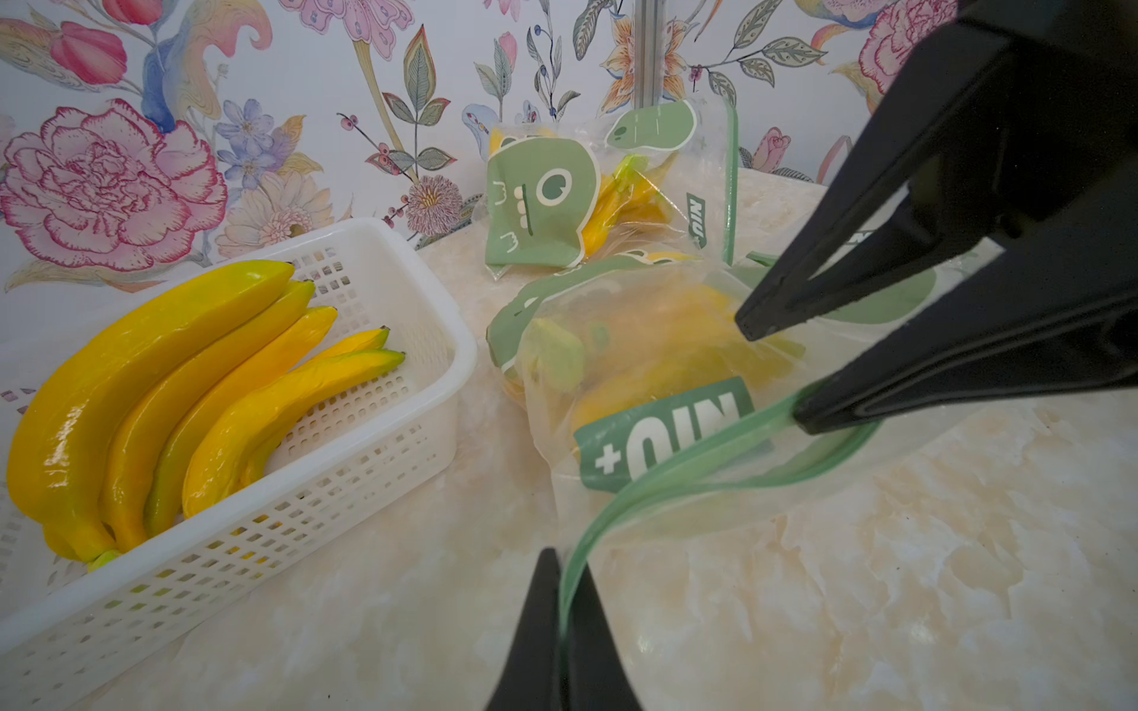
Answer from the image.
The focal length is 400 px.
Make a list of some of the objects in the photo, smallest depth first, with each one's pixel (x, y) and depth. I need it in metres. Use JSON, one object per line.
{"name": "yellow banana", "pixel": [135, 449], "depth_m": 0.248}
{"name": "yellow banana", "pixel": [214, 471], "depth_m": 0.250}
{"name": "yellow banana", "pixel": [267, 365], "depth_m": 0.302}
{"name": "white plastic basket", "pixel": [293, 248], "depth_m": 0.356}
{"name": "yellow banana", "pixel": [374, 339], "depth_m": 0.377}
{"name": "yellow banana", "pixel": [628, 195], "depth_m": 0.425}

